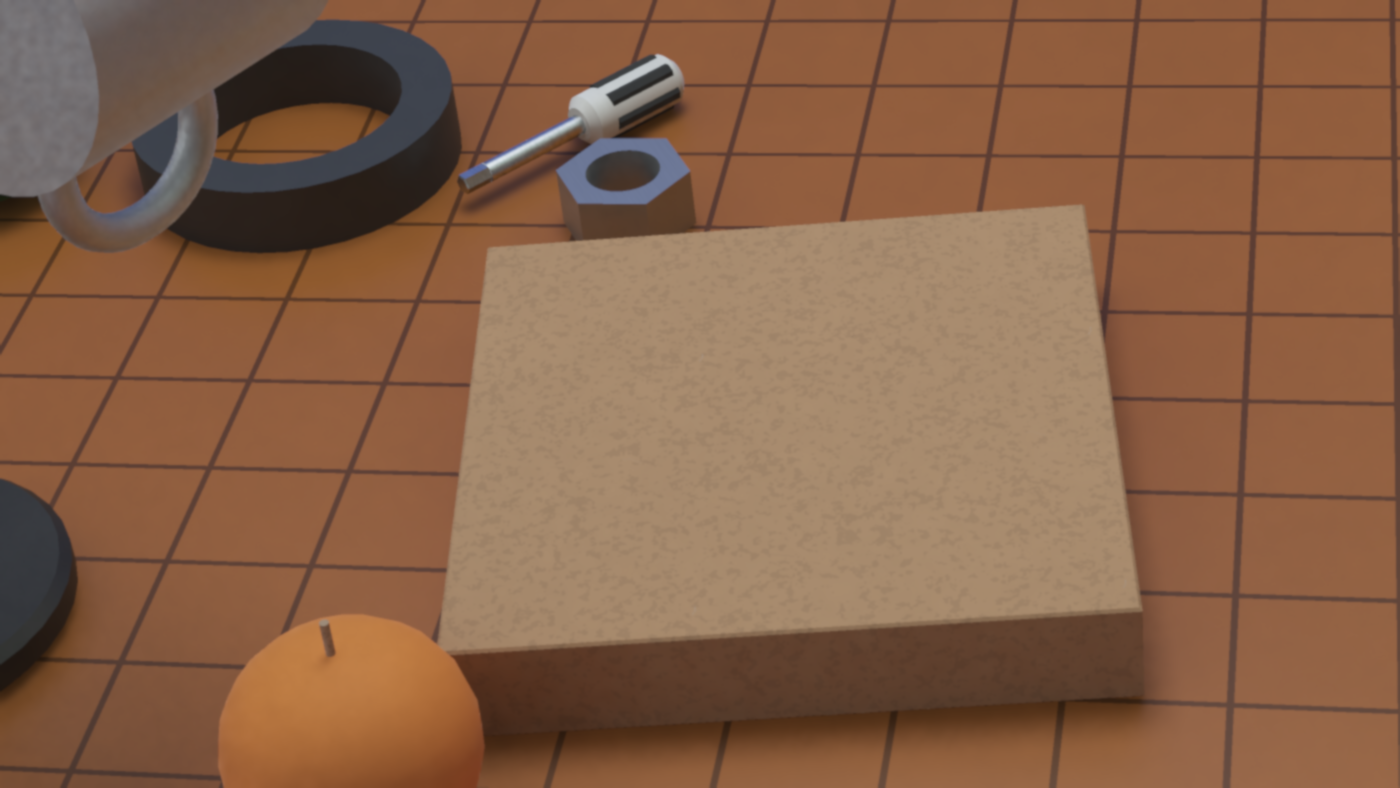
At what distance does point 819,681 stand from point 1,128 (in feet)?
0.838

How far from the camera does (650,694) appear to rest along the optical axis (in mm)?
833

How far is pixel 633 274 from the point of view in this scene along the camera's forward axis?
3.140 feet

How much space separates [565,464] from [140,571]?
0.431 ft

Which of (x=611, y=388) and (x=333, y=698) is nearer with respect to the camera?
(x=333, y=698)

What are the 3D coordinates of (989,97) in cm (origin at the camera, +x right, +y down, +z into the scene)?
(9.8, -10.1, 107.5)

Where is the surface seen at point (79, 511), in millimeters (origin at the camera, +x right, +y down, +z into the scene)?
(-184, 35, 941)

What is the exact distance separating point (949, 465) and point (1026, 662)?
6.9 cm

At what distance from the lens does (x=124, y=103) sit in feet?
2.360

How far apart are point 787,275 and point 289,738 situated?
248 mm

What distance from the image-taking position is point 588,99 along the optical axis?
3.492 ft

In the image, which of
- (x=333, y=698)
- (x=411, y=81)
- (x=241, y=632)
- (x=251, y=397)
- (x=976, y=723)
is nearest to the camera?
(x=333, y=698)

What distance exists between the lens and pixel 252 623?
0.891 m

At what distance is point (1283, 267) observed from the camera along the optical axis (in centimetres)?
97.9

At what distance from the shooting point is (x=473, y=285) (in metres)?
1.016

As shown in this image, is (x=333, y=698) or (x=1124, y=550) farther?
(x=1124, y=550)

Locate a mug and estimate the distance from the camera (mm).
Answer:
(120,91), 715 mm

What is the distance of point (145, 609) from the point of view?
0.901m
